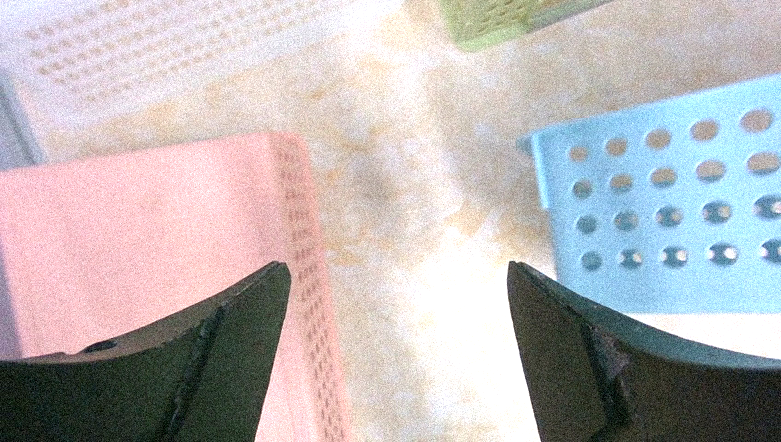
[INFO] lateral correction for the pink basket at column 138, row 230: left
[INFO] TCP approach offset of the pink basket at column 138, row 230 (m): 0.084
